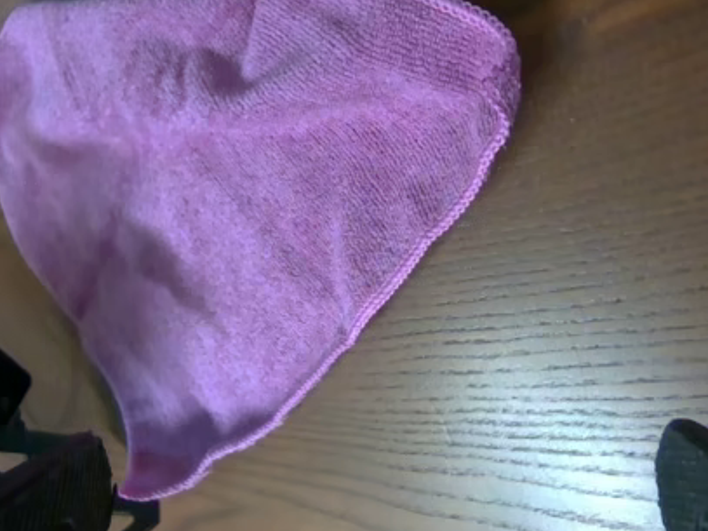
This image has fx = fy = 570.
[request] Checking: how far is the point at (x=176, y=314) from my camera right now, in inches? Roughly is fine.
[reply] 12 in
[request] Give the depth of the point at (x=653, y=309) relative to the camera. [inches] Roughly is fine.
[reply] 7 in
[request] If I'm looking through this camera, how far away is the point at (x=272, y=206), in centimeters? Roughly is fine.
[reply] 24 cm
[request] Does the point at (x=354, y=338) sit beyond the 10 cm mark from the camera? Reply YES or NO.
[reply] YES
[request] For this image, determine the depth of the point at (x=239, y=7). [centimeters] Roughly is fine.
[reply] 22 cm
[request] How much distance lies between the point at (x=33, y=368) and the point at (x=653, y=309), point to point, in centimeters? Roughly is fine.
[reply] 43 cm
